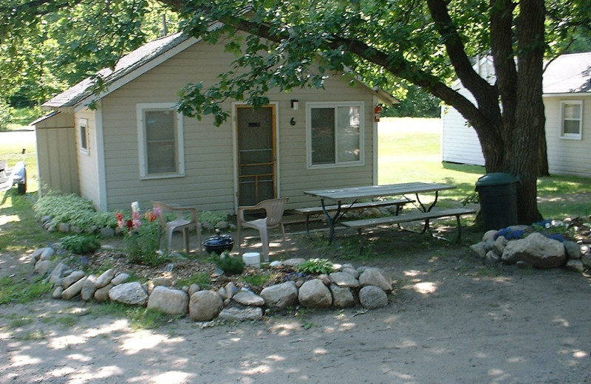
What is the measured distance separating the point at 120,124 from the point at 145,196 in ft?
4.74

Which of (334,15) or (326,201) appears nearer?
(334,15)

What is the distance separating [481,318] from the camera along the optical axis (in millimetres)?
6906

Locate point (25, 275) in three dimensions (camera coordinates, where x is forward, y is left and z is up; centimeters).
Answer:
(905, 368, -113)

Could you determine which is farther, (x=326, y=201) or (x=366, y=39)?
(x=326, y=201)

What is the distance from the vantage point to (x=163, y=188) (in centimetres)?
1282

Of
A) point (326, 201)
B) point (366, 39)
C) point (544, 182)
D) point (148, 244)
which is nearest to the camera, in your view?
point (148, 244)

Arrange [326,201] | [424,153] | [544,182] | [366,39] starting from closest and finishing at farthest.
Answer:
1. [366,39]
2. [326,201]
3. [544,182]
4. [424,153]

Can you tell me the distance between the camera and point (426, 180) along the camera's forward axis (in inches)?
770

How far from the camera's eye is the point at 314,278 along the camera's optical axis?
24.6ft

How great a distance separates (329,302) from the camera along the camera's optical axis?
7.30 meters

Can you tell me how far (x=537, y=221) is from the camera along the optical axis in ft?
35.3

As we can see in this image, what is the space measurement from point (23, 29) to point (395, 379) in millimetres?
8857

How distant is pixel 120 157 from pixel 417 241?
5.68 m

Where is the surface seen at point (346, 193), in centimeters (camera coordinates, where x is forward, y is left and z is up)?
(1063, -82, -3)

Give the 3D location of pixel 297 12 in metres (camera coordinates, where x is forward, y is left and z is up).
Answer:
(11.48, -0.03, 3.11)

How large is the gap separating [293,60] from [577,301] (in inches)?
192

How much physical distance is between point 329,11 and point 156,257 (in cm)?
619

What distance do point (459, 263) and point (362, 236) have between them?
4.90 feet

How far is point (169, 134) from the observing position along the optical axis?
1284 cm

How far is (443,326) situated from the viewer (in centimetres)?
673

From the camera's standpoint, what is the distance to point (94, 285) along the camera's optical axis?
771 cm

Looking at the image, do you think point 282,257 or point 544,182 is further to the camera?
point 544,182
